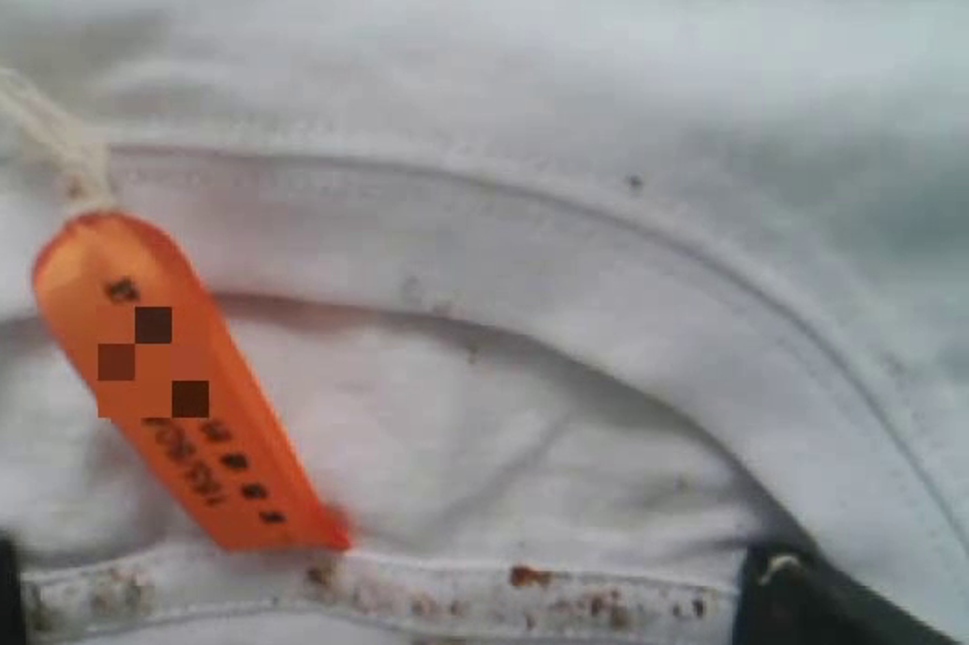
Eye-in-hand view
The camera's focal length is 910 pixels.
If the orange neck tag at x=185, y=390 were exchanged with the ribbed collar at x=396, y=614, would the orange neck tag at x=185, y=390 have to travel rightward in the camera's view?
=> Yes.
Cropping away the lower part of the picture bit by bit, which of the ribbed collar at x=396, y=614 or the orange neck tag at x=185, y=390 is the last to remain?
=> The orange neck tag.
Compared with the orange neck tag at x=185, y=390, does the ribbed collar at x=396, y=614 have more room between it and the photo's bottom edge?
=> No.
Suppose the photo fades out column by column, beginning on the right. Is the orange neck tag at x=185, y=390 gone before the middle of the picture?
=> No.
